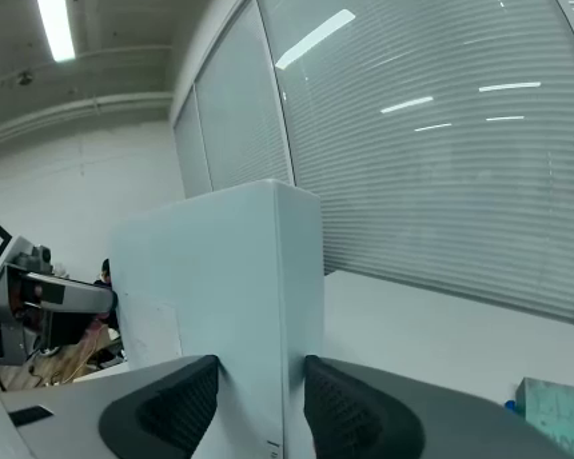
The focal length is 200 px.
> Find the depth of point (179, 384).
~5.7 cm
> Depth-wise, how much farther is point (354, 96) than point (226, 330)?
~59.8 cm
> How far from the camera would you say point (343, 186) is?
~81.5 cm
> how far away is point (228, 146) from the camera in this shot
~144.4 cm
